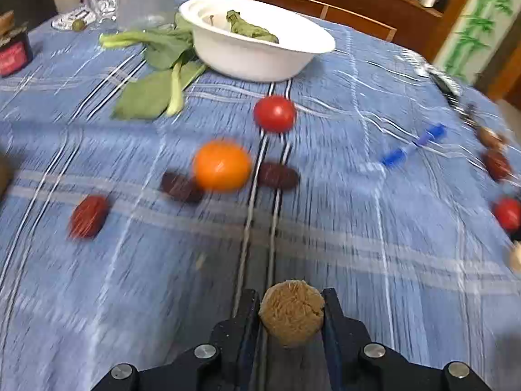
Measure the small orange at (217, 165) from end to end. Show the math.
Actual span ≈ 3.4 cm
Edge pixels: (193, 165), (251, 165)
Span in pixels = 251 - 193 = 58 px
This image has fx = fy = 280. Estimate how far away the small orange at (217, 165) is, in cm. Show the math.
Distance from the camera = focal length · actual span / span in pixels = 280 · 3.4 / 58 = 16.4 cm
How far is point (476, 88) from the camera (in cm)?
74.3
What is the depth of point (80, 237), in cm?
12.5
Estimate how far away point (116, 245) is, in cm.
13.4
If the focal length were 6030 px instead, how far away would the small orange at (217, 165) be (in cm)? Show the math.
Distance from the camera = focal length · actual span / span in pixels = 6030 · 3.4 / 58 = 353.5 cm
